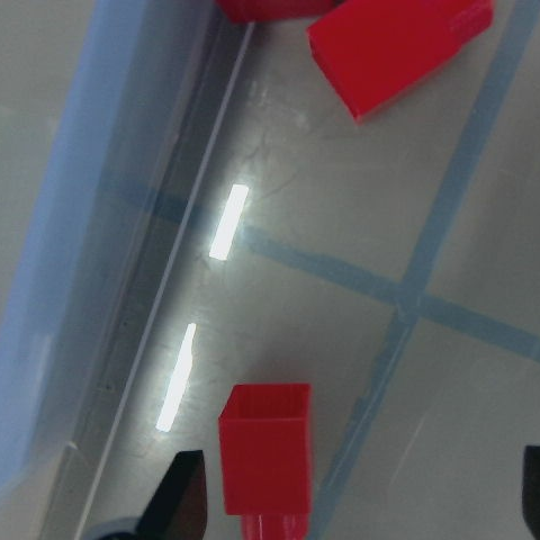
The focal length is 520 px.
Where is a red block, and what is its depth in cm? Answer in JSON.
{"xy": [266, 444], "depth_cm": 17.6}
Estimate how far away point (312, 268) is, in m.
0.205
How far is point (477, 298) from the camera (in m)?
0.204
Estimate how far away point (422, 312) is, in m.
0.206
